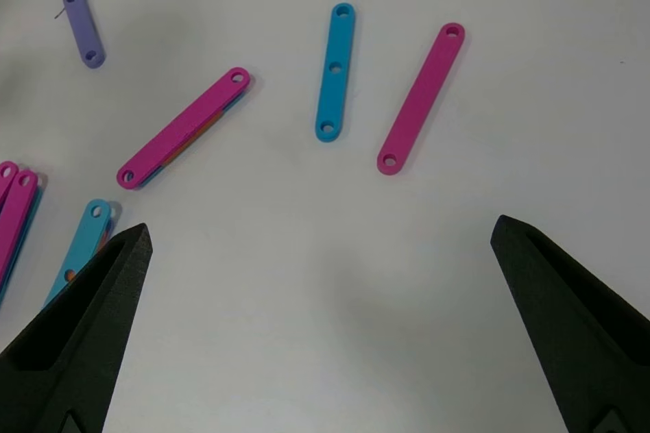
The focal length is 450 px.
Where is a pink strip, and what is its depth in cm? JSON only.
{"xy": [158, 151], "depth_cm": 33.2}
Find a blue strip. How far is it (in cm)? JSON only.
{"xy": [334, 79], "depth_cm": 32.8}
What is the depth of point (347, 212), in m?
0.306
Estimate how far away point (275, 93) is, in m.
0.343
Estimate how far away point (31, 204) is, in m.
0.352
